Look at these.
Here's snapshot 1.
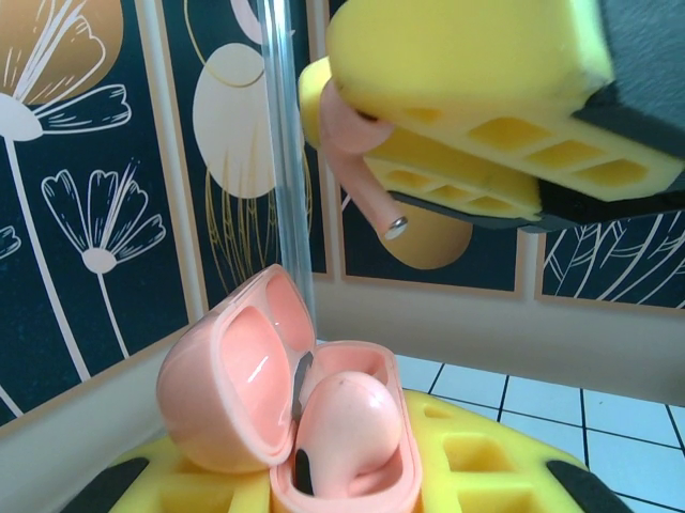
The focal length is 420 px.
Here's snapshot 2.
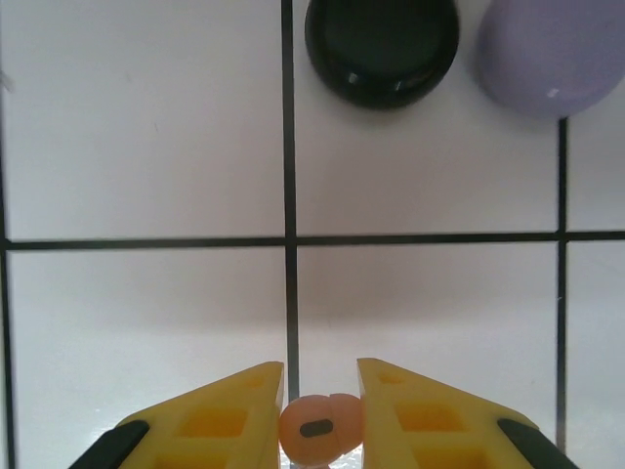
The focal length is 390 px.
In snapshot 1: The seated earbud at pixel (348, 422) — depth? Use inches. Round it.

2 in.

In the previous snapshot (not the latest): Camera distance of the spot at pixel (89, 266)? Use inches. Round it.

19 in.

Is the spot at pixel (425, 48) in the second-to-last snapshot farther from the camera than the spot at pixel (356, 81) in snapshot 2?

No.

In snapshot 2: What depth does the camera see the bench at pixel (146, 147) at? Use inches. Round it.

5 in.

